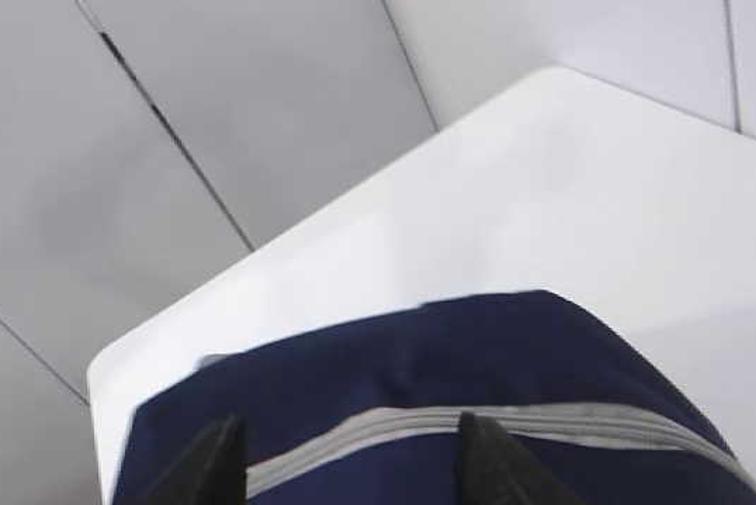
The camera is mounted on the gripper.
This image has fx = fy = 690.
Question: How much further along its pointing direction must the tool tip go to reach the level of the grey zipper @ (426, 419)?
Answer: about 8.7 cm

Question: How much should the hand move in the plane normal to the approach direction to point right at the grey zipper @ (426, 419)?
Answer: right 2.7 cm / down 5.0 cm

